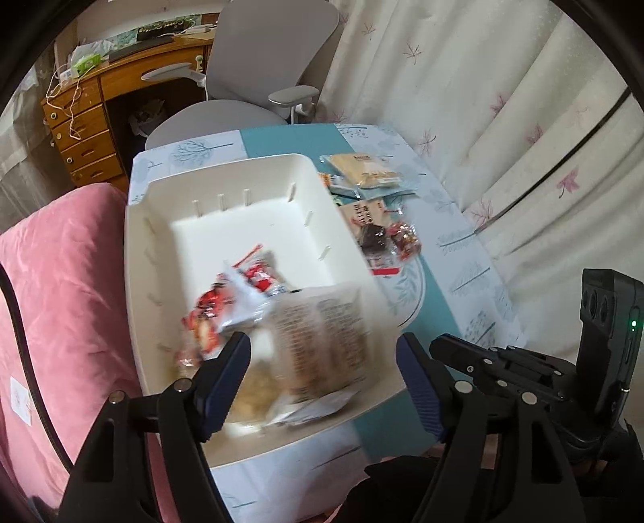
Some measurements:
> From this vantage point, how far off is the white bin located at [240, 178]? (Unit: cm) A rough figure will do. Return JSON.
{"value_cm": 31}
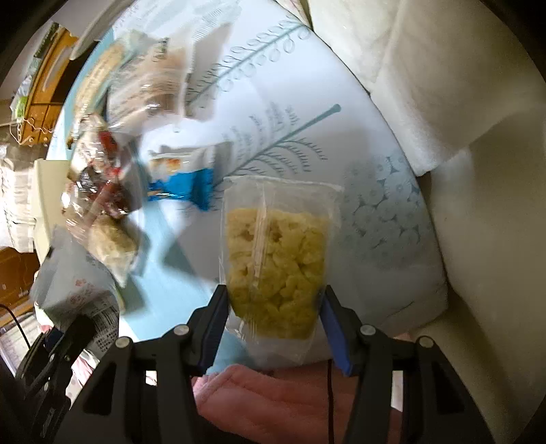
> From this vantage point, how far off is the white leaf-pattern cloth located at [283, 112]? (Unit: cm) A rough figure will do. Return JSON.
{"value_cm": 14}
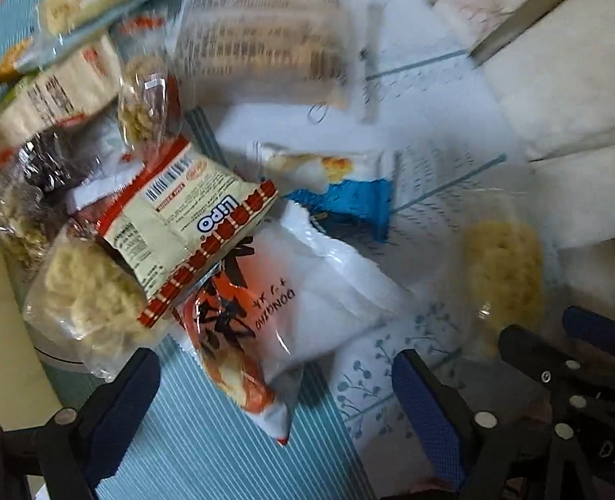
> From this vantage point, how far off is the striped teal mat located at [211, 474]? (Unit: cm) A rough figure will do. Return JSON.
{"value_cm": 17}
